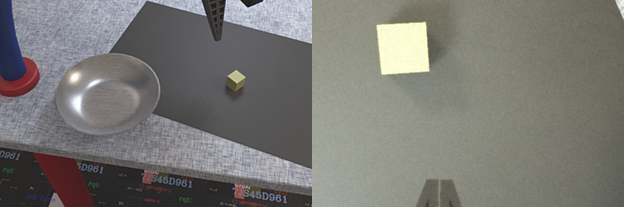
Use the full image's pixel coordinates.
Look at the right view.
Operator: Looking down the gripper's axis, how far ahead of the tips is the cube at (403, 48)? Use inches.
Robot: 2.9
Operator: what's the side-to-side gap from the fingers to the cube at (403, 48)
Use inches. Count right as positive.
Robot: -0.8
